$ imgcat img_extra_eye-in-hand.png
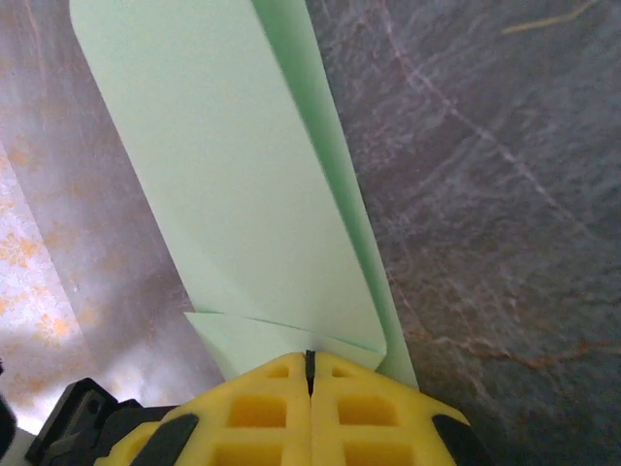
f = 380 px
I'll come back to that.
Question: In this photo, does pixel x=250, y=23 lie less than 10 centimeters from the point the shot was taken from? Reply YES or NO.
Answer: YES

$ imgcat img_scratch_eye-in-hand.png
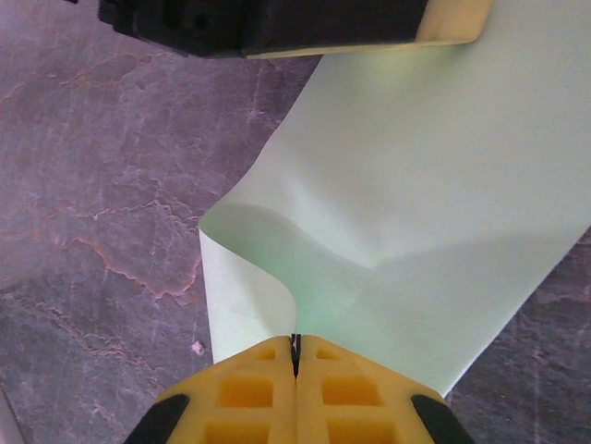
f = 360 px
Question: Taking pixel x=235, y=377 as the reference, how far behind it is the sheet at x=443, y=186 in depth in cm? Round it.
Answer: roughly 3 centimeters

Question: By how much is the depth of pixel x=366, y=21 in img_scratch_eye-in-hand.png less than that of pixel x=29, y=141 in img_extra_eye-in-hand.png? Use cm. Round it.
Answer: 28 centimeters

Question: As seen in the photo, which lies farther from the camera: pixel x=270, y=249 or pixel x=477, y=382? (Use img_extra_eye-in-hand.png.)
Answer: pixel x=270, y=249

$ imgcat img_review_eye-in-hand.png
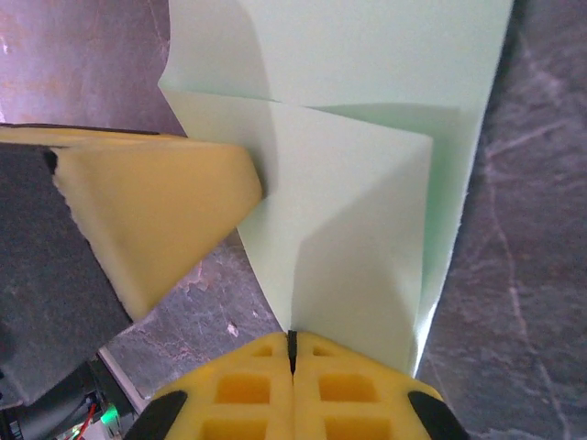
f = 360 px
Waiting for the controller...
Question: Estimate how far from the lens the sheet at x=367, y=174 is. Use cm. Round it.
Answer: roughly 7 centimeters

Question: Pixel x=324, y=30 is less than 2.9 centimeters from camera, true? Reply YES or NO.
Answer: NO

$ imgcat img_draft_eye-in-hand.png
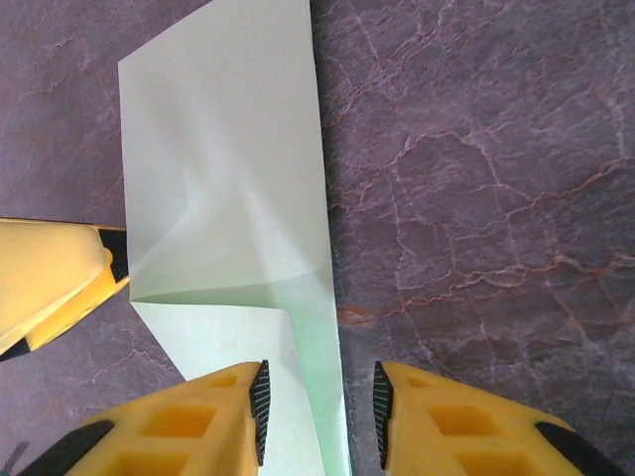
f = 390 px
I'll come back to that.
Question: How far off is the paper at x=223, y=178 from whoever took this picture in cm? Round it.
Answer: roughly 13 centimeters

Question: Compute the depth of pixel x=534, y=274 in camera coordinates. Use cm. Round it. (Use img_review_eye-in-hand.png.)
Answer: roughly 5 centimeters

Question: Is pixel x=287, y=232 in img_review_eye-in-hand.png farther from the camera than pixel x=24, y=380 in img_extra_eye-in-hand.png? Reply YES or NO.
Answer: NO

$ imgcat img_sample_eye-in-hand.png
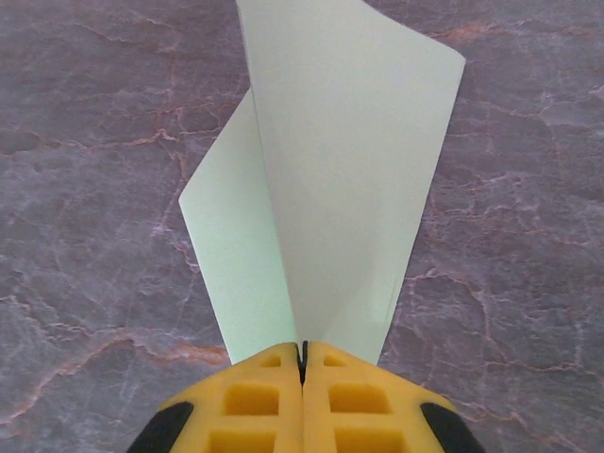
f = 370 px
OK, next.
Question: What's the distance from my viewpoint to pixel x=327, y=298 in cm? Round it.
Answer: roughly 12 centimeters

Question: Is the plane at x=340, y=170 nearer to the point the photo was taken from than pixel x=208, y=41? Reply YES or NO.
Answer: YES

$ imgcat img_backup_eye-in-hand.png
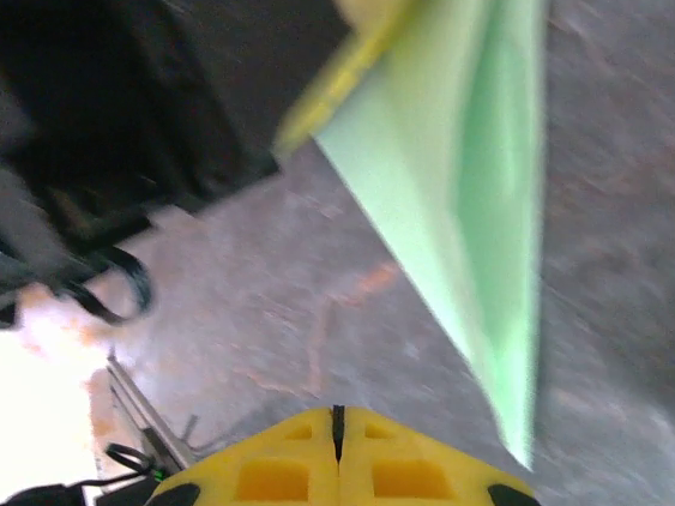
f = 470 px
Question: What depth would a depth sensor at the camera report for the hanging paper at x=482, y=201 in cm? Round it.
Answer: roughly 11 centimeters

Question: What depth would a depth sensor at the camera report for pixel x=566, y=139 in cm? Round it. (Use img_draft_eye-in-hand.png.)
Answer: roughly 8 centimeters

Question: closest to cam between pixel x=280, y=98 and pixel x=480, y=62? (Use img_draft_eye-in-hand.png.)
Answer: pixel x=480, y=62

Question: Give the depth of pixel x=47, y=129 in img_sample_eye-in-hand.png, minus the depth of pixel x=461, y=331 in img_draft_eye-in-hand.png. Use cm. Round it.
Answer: 10 centimeters

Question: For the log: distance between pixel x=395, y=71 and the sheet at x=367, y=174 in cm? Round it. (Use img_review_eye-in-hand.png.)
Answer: roughly 2 centimeters

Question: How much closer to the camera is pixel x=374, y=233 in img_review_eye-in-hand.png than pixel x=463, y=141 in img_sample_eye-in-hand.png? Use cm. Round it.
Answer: 8 centimeters

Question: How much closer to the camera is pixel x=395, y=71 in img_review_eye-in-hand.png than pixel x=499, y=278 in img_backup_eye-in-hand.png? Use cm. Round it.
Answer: 6 centimeters

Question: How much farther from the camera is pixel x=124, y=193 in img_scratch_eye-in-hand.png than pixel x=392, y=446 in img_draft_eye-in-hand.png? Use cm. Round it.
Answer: 11 centimeters

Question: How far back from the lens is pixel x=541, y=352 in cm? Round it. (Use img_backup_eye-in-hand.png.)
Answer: roughly 11 centimeters

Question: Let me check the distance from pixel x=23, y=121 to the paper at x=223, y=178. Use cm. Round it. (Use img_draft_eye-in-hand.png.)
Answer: roughly 21 centimeters

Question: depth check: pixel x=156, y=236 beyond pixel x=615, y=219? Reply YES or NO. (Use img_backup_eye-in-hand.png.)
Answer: YES

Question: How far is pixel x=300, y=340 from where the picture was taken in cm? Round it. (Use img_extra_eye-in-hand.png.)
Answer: roughly 10 centimeters

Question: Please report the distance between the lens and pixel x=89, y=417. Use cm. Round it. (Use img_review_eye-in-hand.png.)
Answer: roughly 33 centimeters

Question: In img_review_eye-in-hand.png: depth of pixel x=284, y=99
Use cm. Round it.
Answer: roughly 8 centimeters

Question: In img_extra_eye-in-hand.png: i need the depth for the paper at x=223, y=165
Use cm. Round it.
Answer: roughly 9 centimeters

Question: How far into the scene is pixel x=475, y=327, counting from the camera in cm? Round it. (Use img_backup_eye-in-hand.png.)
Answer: roughly 12 centimeters

